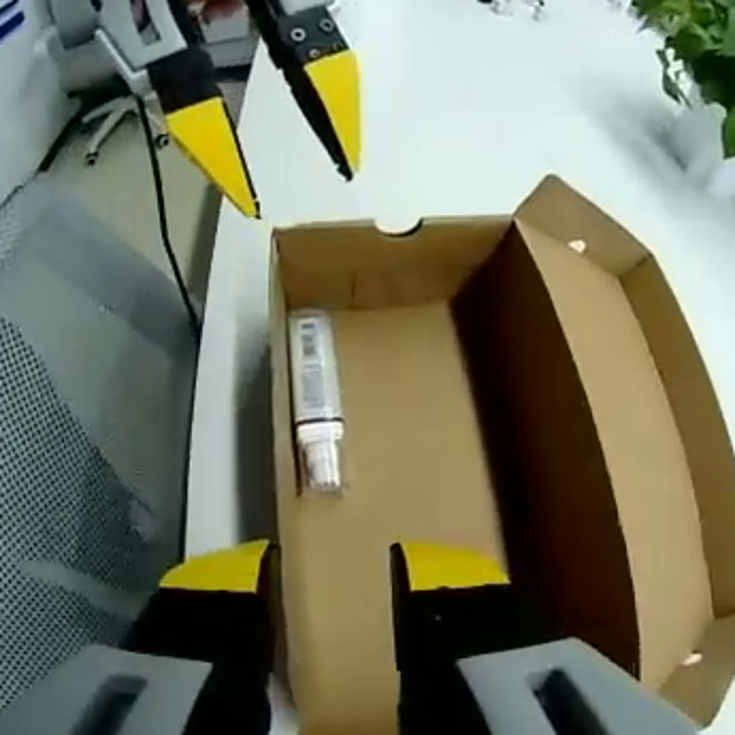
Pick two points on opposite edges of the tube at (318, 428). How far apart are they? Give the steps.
Physical size ≈ 11.6 cm
Edge pixels: (312, 311), (322, 492)
Size in pixels = √((322 − 312)² + (492 − 311)²) = 181 px
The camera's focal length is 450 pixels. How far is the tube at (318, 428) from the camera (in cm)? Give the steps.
Depth = focal length × physical size / size in pixels = 450 × 11.6 / 181 = 28.8 cm
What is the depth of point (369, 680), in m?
0.205
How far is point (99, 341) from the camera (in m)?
0.268
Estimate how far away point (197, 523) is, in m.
0.259
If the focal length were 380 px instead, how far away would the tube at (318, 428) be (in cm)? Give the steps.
Depth = focal length × physical size / size in pixels = 380 × 11.6 / 181 = 24.4 cm
